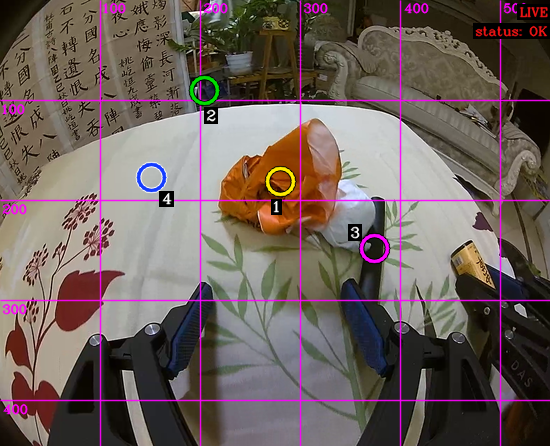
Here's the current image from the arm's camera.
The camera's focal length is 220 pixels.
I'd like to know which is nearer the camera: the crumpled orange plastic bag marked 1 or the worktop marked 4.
the crumpled orange plastic bag
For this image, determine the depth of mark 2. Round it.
approximately 45in
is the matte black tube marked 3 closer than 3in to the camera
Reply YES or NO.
NO
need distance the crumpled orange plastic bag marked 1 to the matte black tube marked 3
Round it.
approximately 3in
